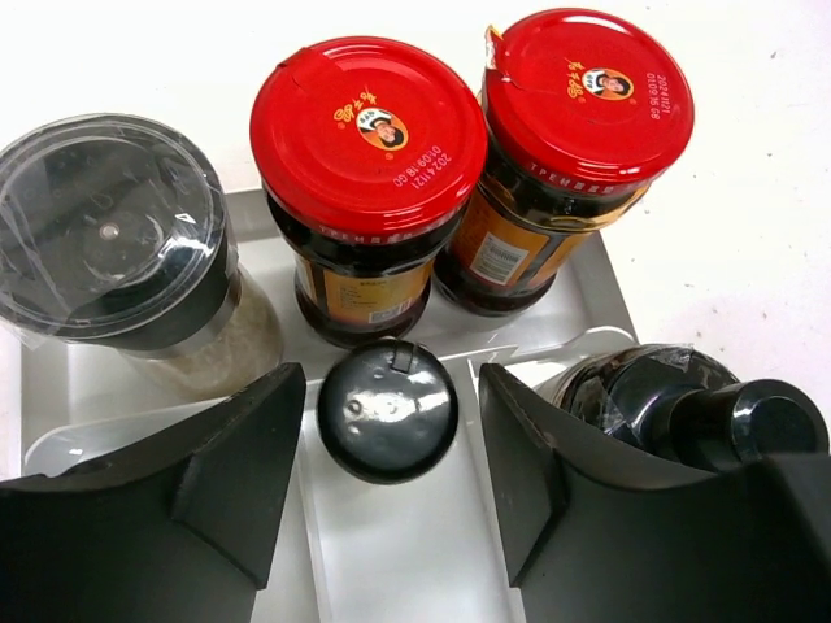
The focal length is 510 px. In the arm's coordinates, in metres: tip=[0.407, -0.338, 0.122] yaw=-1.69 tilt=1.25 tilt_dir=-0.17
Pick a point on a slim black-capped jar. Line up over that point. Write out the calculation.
Slim black-capped jar: pixel (387, 413)
Going straight down, the gripper lands at: (389, 375)
Offset right in the picture ≈ -0.001 m
Offset up in the picture ≈ -0.012 m
Picture right, in the arm's axes = (cos(yaw), sin(yaw)) = (cos(-1.69), sin(-1.69)) = (-0.119, -0.993)
Picture up, in the arm's axes = (-sin(yaw), cos(yaw)) = (0.993, -0.119)
Move = offset right × picture right + offset up × picture up = -0.001 × (-0.119, -0.993) + (-0.012) × (0.993, -0.119) = (-0.012, 0.002) m
Goal = tip + move = (0.407, -0.338) + (-0.012, 0.002) = (0.395, -0.336) m
Length of the move = √((-0.012)² + 0.002²) = 0.012 m
Lined up to begin with (within 0.02 m)? 0.012 < 0.02, so yes
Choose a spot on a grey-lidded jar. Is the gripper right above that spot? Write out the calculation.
Grey-lidded jar: pixel (111, 240)
Going straight down, the gripper lands at: (389, 375)
Offset right in the picture ≈ -0.071 m
Offset up in the picture ≈ 0.024 m
Picture right, in the arm's axes = (cos(yaw), sin(yaw)) = (cos(-1.69), sin(-1.69)) = (-0.119, -0.993)
Picture up, in the arm's axes = (-sin(yaw), cos(yaw)) = (0.993, -0.119)
Move = offset right × picture right + offset up × picture up = -0.071 × (-0.119, -0.993) + 0.024 × (0.993, -0.119) = (0.032, 0.068) m
Goal = tip + move = (0.407, -0.338) + (0.032, 0.068) = (0.439, -0.270) m
Length of the move = √(0.032² + 0.068²) = 0.075 m
Lined up (within 0.02 m)? 0.075 ≥ 0.02, so no
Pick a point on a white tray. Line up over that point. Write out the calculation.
White tray: pixel (390, 558)
Going straight down, the gripper lands at: (389, 375)
Offset right in the picture ≈ 0.012 m
Offset up in the picture ≈ -0.058 m
Picture right, in the arm's axes = (cos(yaw), sin(yaw)) = (cos(-1.69), sin(-1.69)) = (-0.119, -0.993)
Picture up, in the arm's axes = (-sin(yaw), cos(yaw)) = (0.993, -0.119)
Move = offset right × picture right + offset up × picture up = 0.012 × (-0.119, -0.993) + (-0.058) × (0.993, -0.119) = (-0.059, -0.005) m
Goal = tip + move = (0.407, -0.338) + (-0.059, -0.005) = (0.348, -0.343) m
Length of the move = √((-0.059)² + (-0.005)²) = 0.059 m
Lined up to begin with (within 0.02 m)? 0.059 ≥ 0.02, so no
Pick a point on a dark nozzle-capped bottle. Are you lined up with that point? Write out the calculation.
Dark nozzle-capped bottle: pixel (688, 403)
Going straight down, the gripper lands at: (389, 375)
Offset right in the picture ≈ 0.075 m
Offset up in the picture ≈ -0.012 m
Picture right, in the arm's axes = (cos(yaw), sin(yaw)) = (cos(-1.69), sin(-1.69)) = (-0.119, -0.993)
Picture up, in the arm's axes = (-sin(yaw), cos(yaw)) = (0.993, -0.119)
Move = offset right × picture right + offset up × picture up = 0.075 × (-0.119, -0.993) + (-0.012) × (0.993, -0.119) = (-0.021, -0.073) m
Goal = tip + move = (0.407, -0.338) + (-0.021, -0.073) = (0.386, -0.411) m
Length of the move = √((-0.021)² + (-0.073)²) = 0.076 m
Lined up (within 0.02 m)? 0.076 ≥ 0.02, so no
